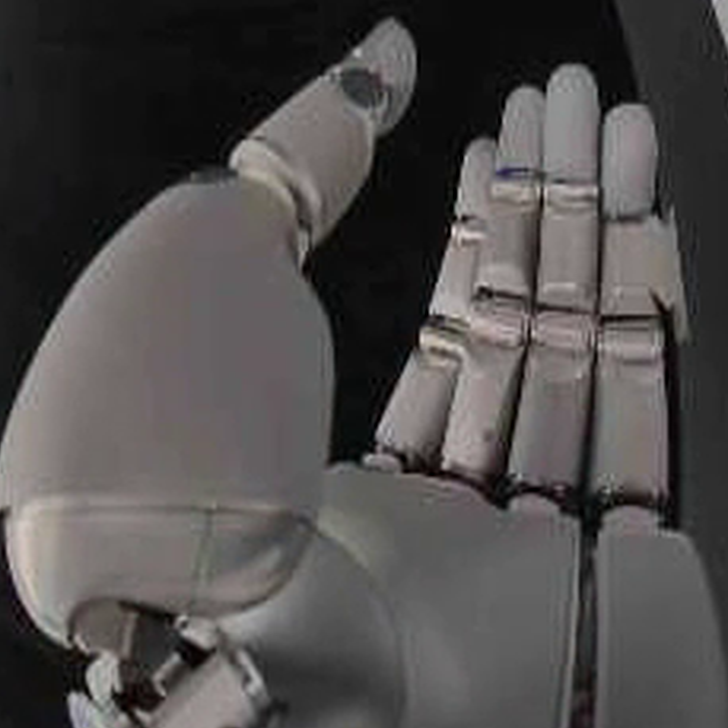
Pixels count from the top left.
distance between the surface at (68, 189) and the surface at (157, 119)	238 mm
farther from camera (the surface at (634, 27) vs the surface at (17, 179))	The surface at (17, 179)
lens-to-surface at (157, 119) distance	701 mm
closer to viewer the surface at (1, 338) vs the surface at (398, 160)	The surface at (398, 160)
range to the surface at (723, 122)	210 mm
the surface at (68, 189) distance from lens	726 mm
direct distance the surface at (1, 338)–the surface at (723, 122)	1135 mm
